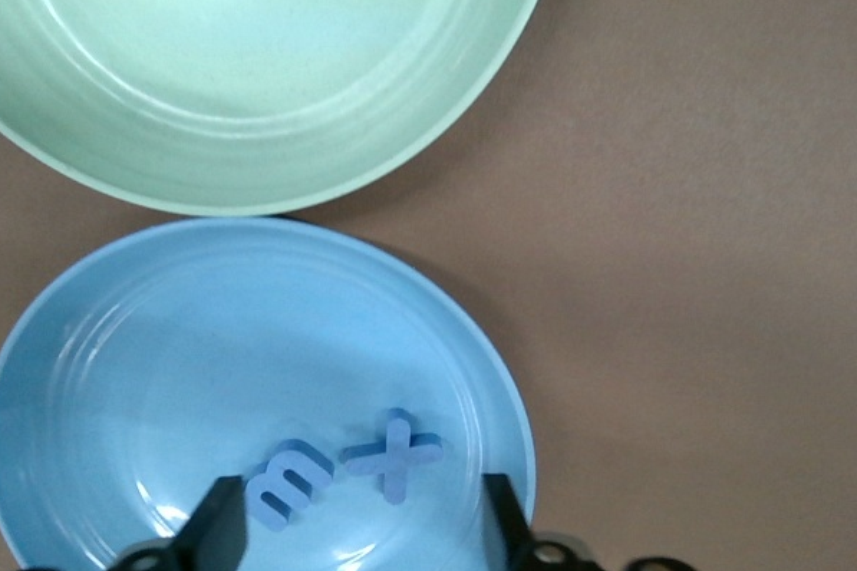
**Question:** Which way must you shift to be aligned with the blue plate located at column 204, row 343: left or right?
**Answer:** Left

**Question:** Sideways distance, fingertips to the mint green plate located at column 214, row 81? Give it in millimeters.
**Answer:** 51 mm left

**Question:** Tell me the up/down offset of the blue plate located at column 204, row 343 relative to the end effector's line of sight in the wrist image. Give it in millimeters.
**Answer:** 36 mm up

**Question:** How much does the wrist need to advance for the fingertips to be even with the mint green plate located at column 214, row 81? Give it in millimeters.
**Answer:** 35 mm

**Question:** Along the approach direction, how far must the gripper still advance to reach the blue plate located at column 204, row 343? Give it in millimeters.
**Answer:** 46 mm

